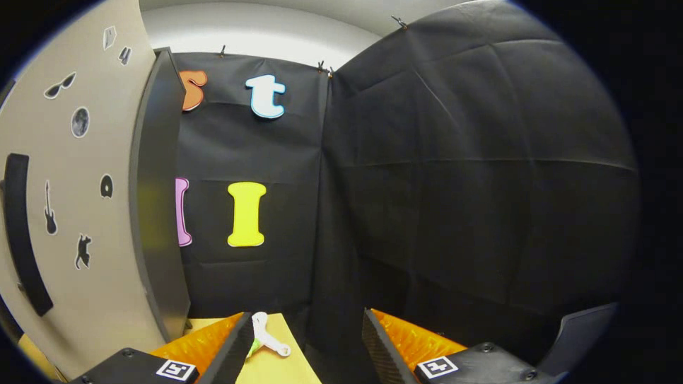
- How far is pixel (455, 104) from pixel (452, 223)? [cm]
- 35.0 cm
- I'm trying to figure out how much farther back pixel (455, 104) is than pixel (478, 296). Any idea? [cm]
- 9.5 cm
- Distance of pixel (231, 196) from camera < 50 cm?
- no
- the camera and pixel (343, 228) more than 50 cm apart?
- yes
- the depth at pixel (452, 223)? [cm]
- 51.8 cm
- What's the distance to pixel (159, 212) from the camera position? [cm]
- 40.7 cm
